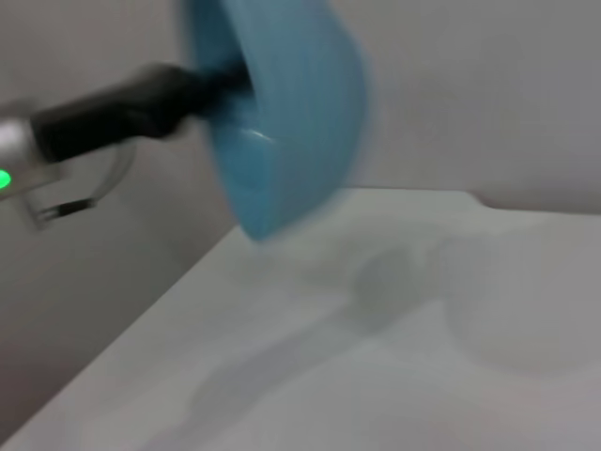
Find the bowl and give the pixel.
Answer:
(281, 113)

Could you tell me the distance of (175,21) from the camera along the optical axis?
31.64 inches
